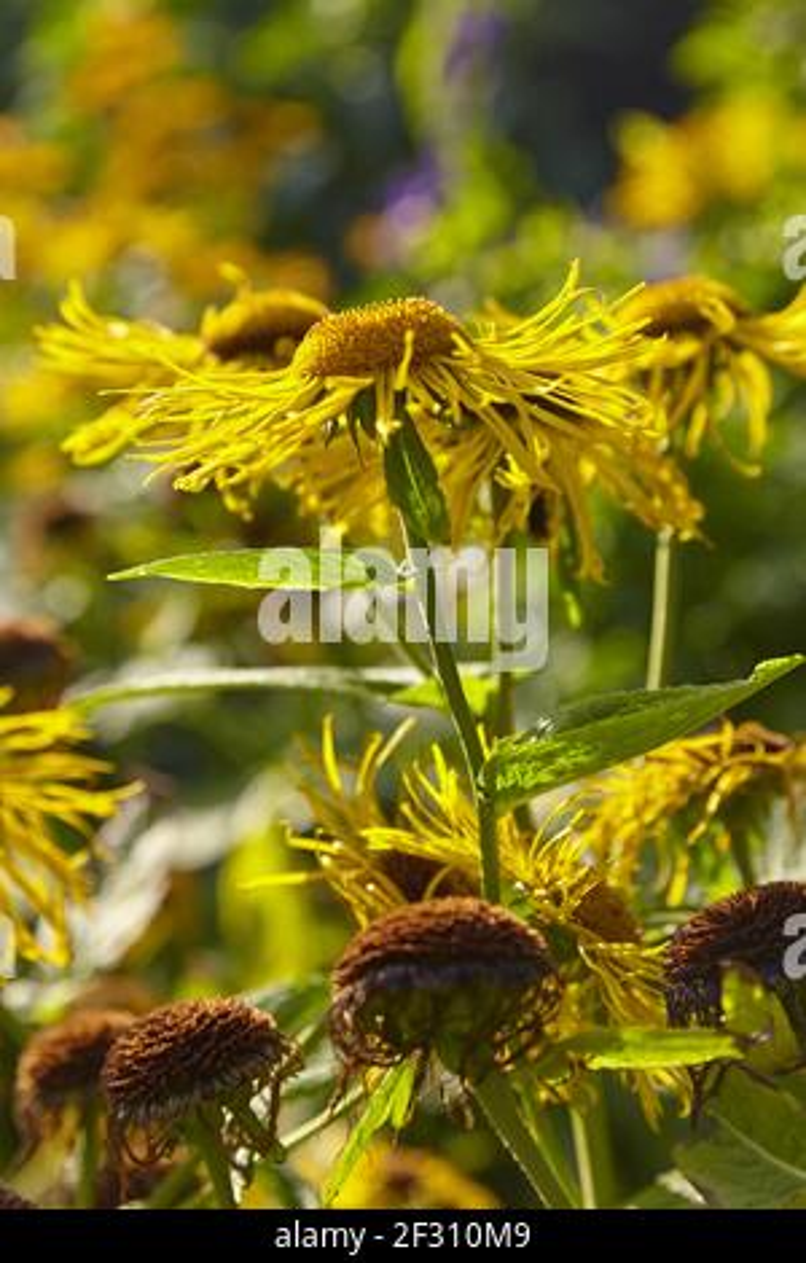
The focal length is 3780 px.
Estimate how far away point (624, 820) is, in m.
0.651
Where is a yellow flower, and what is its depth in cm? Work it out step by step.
Pixel: (455, 404)
Opposite edges: (138, 409), (654, 420)
Span in pixels = sqrt((654 - 138)^2 + (420 - 409)^2) = 516 px
Physical span: about 8.2 cm
Distance from the camera = focal length * physical span / span in pixels = 3780 * 8.2 / 516 = 60.1 cm
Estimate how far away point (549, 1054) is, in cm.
57.4
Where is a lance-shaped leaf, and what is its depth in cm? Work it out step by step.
Pixel: (275, 568)
Opposite edges: (111, 576), (396, 568)
Span in pixels = sqrt((396 - 111)^2 + (576 - 568)^2) = 285 px
Physical span: about 4.5 cm
Distance from the camera = focal length * physical span / span in pixels = 3780 * 4.5 / 285 = 59.7 cm
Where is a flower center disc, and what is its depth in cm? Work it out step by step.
Pixel: (377, 339)
Opposite edges: (296, 356), (455, 323)
Span in pixels = sqrt((455 - 296)^2 + (356 - 323)^2) = 162 px
Physical span: about 2.6 cm
Distance from the camera = focal length * physical span / span in pixels = 3780 * 2.6 / 162 = 60.7 cm
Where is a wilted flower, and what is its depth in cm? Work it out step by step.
Pixel: (450, 866)
Opposite edges: (307, 780), (659, 963)
Span in pixels = sqrt((659 - 307)^2 + (963 - 780)^2) = 397 px
Physical span: about 6.4 cm
Distance from the camera = focal length * physical span / span in pixels = 3780 * 6.4 / 397 = 60.9 cm
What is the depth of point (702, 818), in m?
0.668
